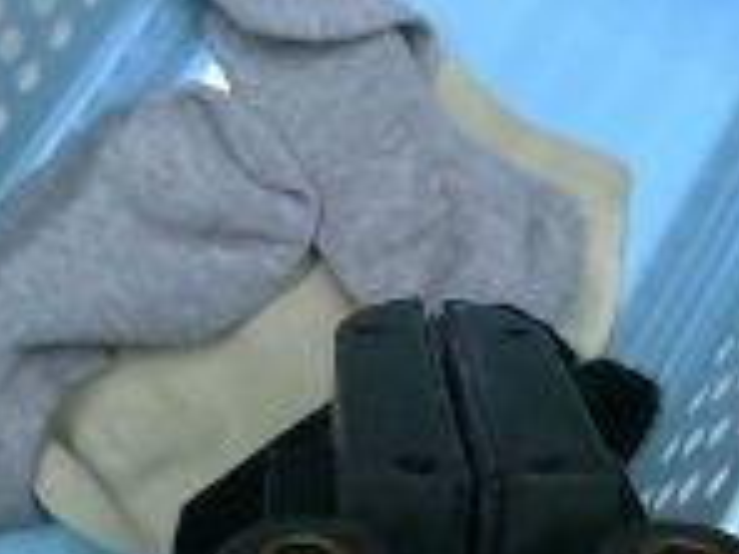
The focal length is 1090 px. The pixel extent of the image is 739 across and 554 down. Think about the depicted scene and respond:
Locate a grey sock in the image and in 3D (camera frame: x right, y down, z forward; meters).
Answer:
[127, 257], at (-0.065, -0.005, 0.292)

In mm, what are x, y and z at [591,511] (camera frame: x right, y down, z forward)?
(17, 18, 84)

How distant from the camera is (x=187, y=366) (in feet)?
0.94

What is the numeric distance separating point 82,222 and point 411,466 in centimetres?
22.7

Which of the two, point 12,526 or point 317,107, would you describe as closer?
point 12,526

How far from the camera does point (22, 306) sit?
27.5 cm

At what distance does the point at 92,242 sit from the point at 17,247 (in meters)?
0.02

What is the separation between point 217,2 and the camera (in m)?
0.31

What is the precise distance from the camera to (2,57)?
282 mm

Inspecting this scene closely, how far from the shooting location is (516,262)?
10.68 inches

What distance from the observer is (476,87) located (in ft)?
1.03

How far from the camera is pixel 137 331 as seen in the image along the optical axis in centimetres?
27.9

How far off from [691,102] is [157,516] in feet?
0.63

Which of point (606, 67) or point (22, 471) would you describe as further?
point (606, 67)

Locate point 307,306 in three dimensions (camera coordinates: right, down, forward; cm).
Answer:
(-1.7, 0.9, 29.3)

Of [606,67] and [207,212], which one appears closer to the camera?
[207,212]

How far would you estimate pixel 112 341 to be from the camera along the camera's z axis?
277mm

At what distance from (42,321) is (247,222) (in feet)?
0.19
